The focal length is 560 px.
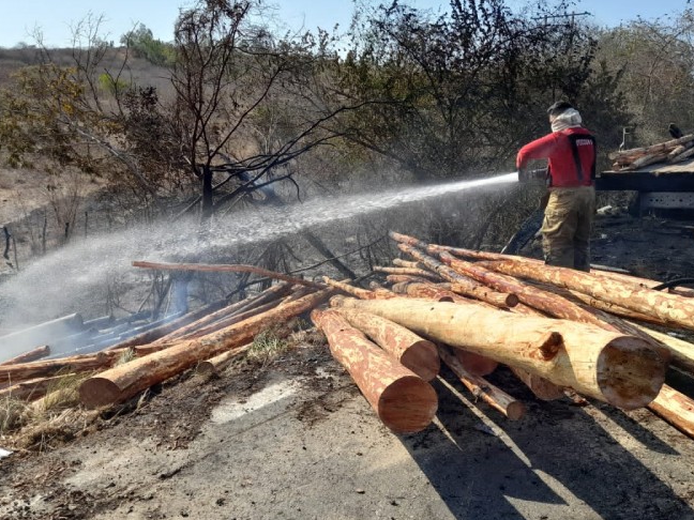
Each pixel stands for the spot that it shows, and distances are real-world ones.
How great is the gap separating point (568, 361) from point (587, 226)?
14.2 feet

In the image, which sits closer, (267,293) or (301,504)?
(301,504)

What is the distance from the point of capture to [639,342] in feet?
8.46

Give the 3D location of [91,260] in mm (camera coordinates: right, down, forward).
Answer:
(-4759, 7, 10346)

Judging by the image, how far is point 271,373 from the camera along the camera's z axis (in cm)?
494

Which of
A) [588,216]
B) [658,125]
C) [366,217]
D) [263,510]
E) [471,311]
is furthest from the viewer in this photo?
[658,125]

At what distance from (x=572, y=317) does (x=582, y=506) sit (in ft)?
4.77

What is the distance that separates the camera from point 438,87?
986cm

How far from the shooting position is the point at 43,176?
64.5 feet

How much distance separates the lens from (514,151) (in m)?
10.3

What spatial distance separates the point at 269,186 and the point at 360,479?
7.29m

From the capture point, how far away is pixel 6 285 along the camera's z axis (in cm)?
1165

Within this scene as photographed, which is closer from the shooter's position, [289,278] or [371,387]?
[371,387]

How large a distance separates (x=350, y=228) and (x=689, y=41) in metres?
16.2

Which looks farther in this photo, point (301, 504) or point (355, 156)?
point (355, 156)

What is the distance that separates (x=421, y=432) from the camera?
3.80m

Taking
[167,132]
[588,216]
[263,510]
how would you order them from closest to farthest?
[263,510]
[588,216]
[167,132]

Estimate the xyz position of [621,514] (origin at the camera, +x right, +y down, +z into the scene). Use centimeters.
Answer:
(143, 132, 297)

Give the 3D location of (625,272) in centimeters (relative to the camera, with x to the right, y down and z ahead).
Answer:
(327, 14, 660)

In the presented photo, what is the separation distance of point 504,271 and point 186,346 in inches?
126

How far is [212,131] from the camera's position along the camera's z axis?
920 centimetres

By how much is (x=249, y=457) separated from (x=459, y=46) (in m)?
8.20

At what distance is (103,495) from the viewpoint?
11.0 feet
